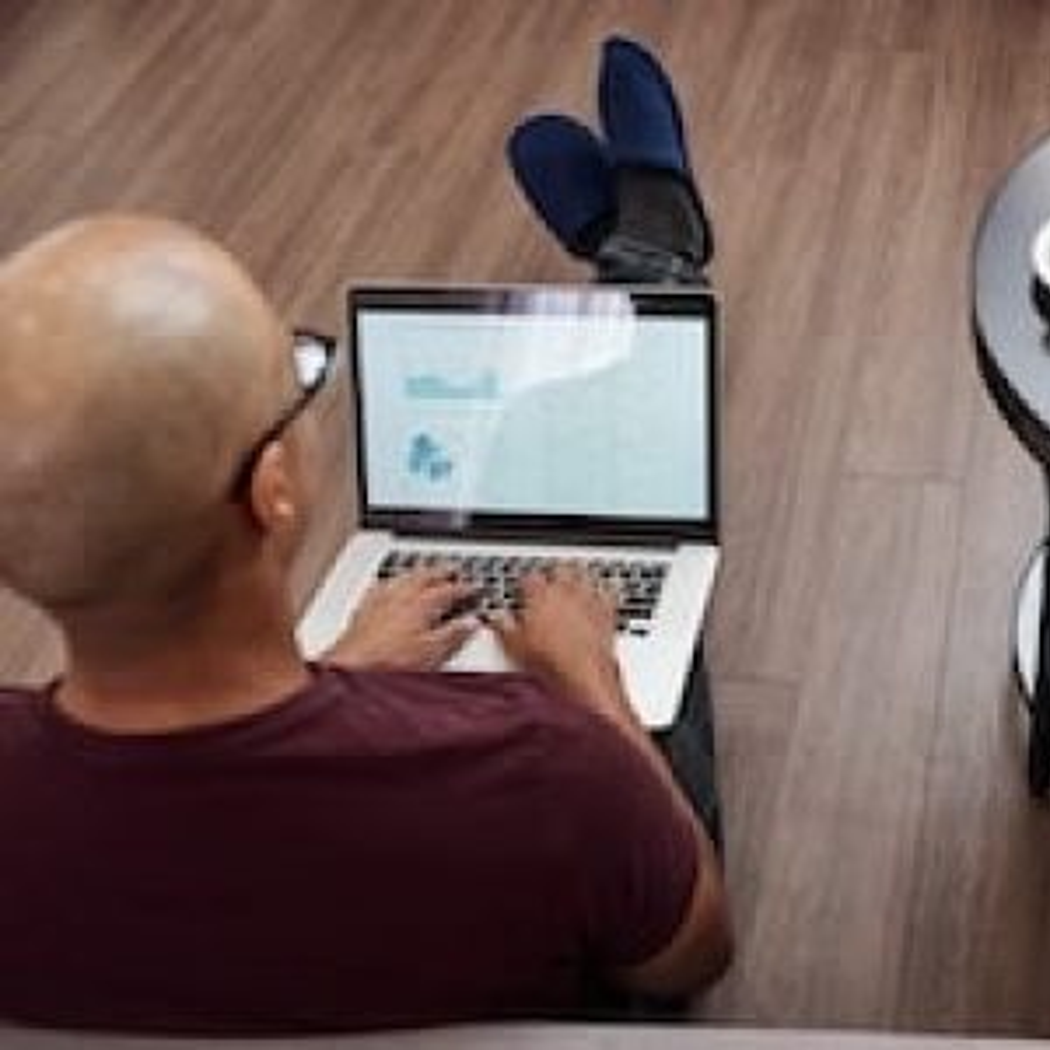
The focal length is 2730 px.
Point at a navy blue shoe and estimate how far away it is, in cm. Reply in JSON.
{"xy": [652, 141], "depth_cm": 299.0}
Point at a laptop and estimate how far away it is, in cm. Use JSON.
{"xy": [537, 460], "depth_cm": 224.2}
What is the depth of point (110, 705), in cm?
166.0
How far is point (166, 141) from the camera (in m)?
3.30
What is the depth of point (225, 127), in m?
3.32
